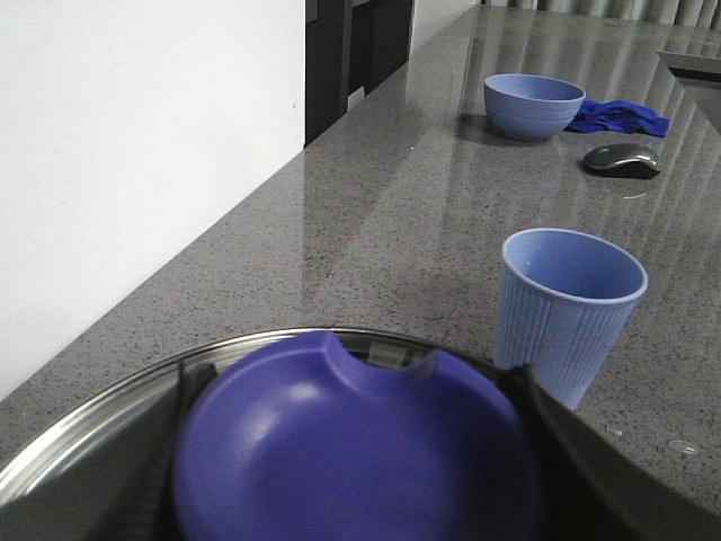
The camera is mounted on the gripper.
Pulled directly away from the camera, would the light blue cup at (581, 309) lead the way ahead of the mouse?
No.
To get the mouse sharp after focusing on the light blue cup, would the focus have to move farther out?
Yes.
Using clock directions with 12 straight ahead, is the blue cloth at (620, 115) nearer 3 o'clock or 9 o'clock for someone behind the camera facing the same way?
3 o'clock.
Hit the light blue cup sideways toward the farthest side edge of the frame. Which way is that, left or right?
Left.
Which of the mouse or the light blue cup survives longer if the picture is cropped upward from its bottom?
The mouse.
